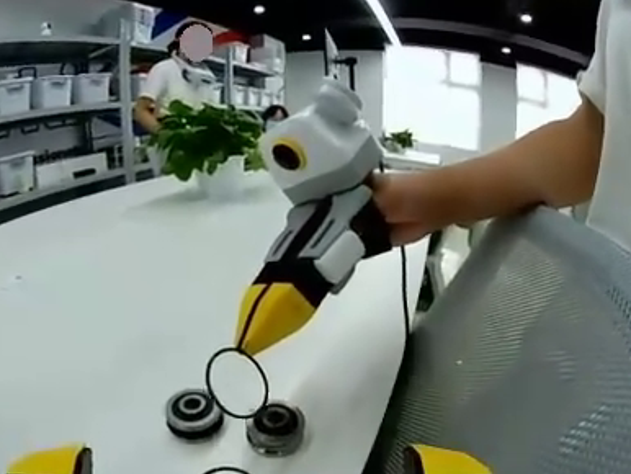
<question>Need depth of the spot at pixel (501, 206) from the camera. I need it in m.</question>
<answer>0.287</answer>
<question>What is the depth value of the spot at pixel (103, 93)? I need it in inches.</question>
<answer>80.9</answer>
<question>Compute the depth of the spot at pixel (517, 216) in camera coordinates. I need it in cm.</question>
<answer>30.1</answer>
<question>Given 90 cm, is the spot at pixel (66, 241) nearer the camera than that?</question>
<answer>Yes.</answer>
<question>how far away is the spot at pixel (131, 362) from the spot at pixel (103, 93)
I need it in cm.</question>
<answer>253.2</answer>
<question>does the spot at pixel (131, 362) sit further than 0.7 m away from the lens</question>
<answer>No.</answer>
